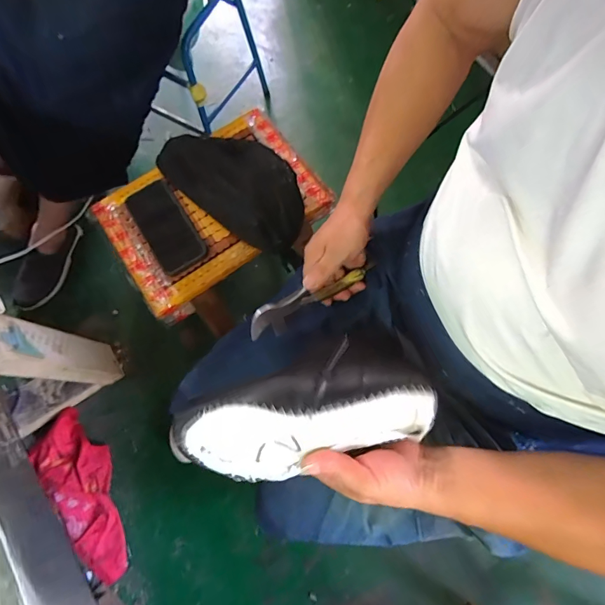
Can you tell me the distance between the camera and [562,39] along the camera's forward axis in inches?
9.05

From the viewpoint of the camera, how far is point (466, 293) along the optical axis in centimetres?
34.4

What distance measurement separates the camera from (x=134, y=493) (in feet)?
3.193

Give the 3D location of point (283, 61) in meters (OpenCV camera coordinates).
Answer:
(-0.071, -0.881, 1.396)

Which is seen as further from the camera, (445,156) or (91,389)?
(91,389)

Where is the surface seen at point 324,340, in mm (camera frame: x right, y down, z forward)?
(28, 48, 487)

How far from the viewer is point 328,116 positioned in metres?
1.294

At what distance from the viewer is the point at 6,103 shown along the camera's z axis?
755 millimetres

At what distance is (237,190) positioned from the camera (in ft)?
1.925

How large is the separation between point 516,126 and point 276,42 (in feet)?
4.679

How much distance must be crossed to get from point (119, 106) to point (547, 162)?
886mm

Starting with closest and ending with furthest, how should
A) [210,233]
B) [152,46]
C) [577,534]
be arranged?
[577,534]
[210,233]
[152,46]

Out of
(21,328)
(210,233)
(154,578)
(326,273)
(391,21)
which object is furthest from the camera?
(391,21)

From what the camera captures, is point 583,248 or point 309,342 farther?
point 309,342

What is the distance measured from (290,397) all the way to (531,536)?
23.3 cm

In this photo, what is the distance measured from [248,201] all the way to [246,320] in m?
0.182

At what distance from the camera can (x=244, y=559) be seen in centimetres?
93.7

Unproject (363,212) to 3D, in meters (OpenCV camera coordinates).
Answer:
(0.071, -0.106, 0.448)

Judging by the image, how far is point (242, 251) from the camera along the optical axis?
62.9cm

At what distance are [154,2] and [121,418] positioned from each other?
94.3cm

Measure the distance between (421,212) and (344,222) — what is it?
132 mm

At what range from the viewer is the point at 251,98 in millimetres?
1338

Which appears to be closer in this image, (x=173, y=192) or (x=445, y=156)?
(x=173, y=192)
